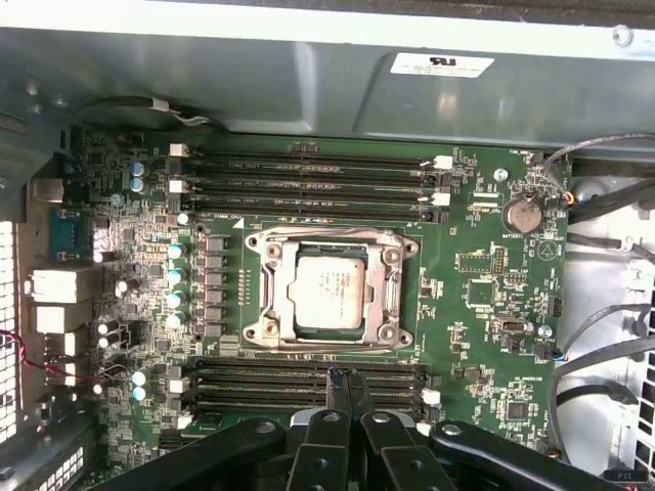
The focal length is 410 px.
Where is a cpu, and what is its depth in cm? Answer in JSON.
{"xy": [325, 291], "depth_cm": 24.1}
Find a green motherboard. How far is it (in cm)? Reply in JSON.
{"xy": [481, 308], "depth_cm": 25.2}
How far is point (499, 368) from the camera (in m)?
0.255
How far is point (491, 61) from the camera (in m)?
0.127
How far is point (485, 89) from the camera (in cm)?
15.3
